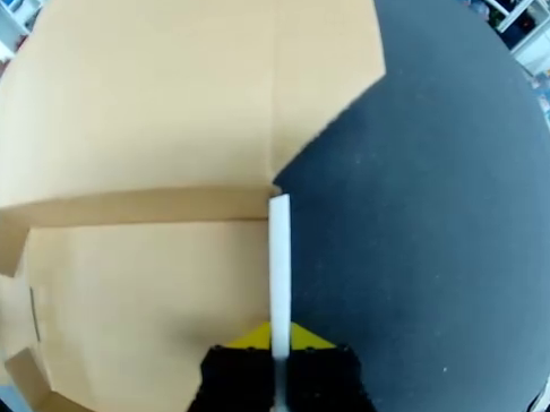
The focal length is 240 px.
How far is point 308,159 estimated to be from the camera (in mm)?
123

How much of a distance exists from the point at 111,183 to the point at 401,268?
16.7 cm

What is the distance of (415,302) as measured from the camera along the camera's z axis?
0.354 ft

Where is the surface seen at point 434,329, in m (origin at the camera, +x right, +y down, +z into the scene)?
(0.096, 0.071, 0.104)

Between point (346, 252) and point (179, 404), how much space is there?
0.126m

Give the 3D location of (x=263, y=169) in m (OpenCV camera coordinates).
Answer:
(-0.006, -0.019, 0.119)

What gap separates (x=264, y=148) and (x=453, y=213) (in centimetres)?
12.3

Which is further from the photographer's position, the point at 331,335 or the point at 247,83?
the point at 247,83

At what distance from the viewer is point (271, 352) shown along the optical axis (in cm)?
6.9

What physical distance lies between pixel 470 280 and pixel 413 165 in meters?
0.085

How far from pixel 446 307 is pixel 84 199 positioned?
0.229m

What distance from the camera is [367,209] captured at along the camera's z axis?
0.387 feet

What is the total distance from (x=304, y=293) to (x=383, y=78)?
0.497 ft

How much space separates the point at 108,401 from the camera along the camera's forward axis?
0.083 meters

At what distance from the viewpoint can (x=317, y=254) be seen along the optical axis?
0.112 m

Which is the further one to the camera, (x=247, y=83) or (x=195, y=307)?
(x=247, y=83)

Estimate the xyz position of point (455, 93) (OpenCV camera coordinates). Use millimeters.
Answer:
(153, -104, 144)

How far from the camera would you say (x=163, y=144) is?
116 millimetres

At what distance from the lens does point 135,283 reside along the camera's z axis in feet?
0.342

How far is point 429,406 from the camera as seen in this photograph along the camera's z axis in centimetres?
9.1
